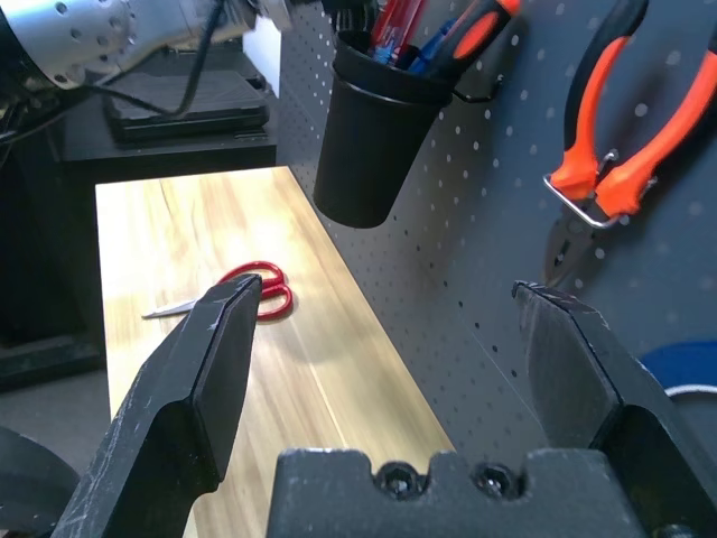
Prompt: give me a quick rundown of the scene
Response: Looks like a workbench area seen from between two black gripper fingers, with red-handled scissors lying on a light wooden surface. To the right is a dark perforated board holding a black cup of tools and a hanging orange-and-black hand tool. Part of a robot arm and some dark equipment are visible in the upper left.

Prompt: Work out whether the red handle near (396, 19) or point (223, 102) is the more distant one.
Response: point (223, 102)

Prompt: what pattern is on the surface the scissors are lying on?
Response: light wood grain

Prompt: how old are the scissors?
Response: can't tell from the photo

